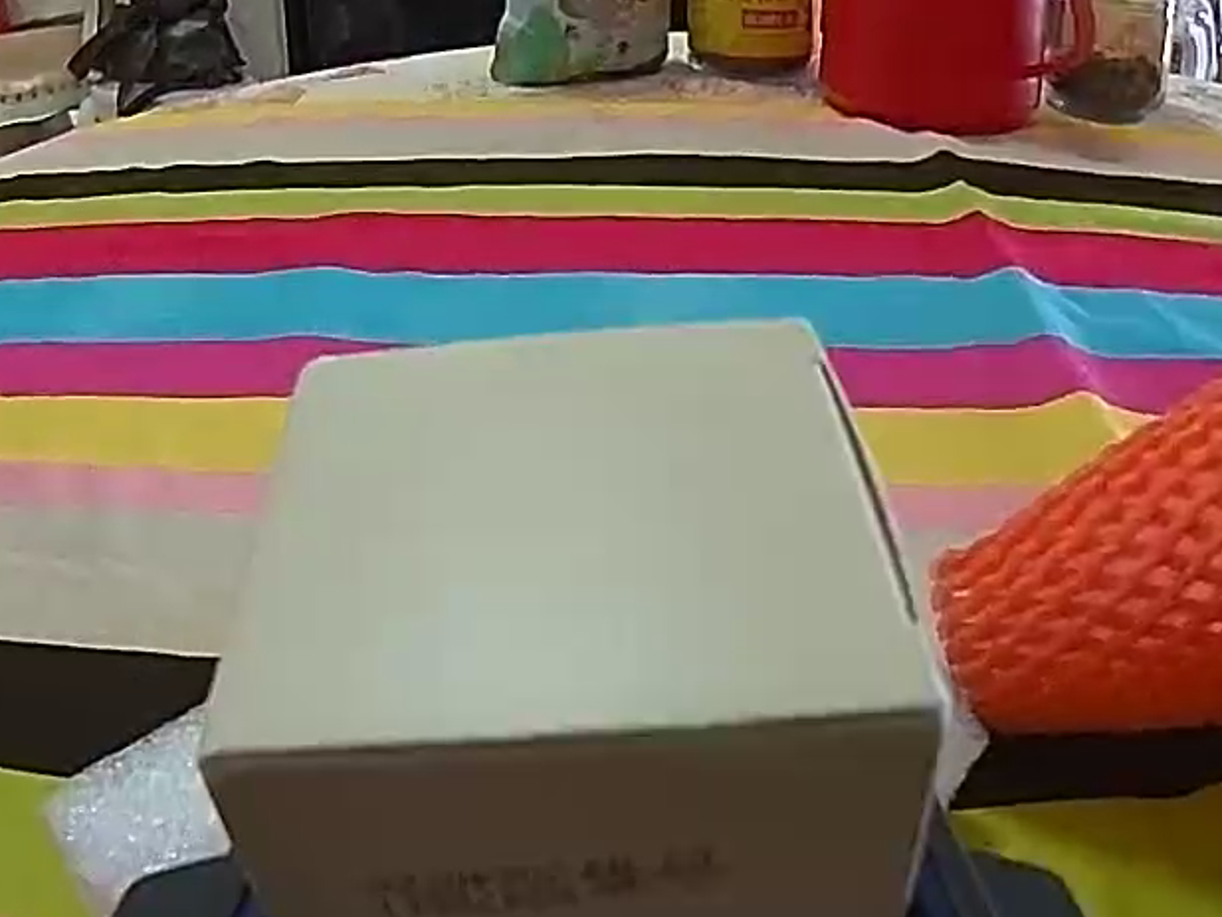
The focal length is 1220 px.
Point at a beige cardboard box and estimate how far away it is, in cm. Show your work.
Position in the image: (583, 747)
Edges: (220, 812), (939, 752)
Apparent span = √((939 − 220)² + (812 − 752)²) = 721 px
True span ≈ 5.0 cm
Depth = focal length × true span / apparent span = 1220 × 5.0 / 721 = 8.5 cm
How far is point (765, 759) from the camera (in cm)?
8.0
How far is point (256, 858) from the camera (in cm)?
8.3
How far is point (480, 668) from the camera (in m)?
0.082
